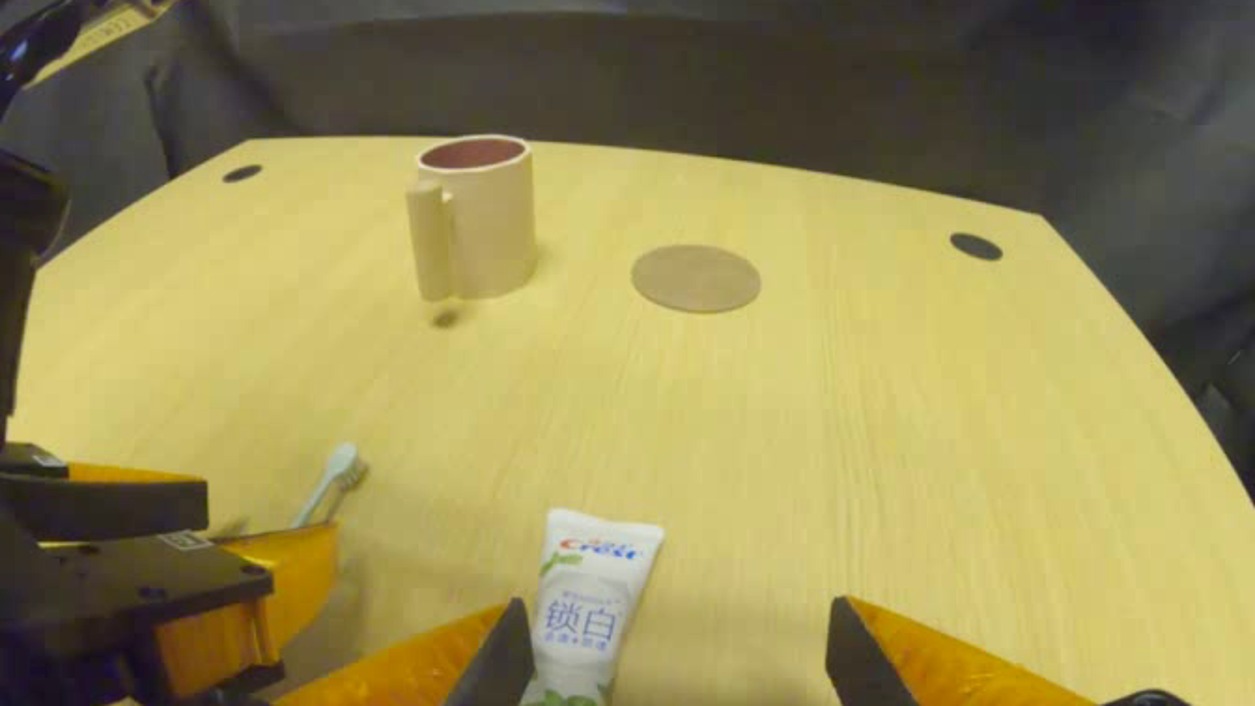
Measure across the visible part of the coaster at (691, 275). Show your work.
Real span ≈ 9.0 cm
Edges: (632, 271), (758, 285)
Span in pixels = √((758 - 632)² + (285 - 271)²) = 127 px
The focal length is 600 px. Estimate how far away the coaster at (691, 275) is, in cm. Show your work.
Distance = focal length × real span / span in pixels = 600 × 9.0 / 127 = 42.5 cm
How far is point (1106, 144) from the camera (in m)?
0.523
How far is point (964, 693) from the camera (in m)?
0.092
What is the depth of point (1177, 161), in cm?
49.9
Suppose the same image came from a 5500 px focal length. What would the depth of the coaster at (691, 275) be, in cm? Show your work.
Distance = focal length × real span / span in pixels = 5500 × 9.0 / 127 = 389.8 cm
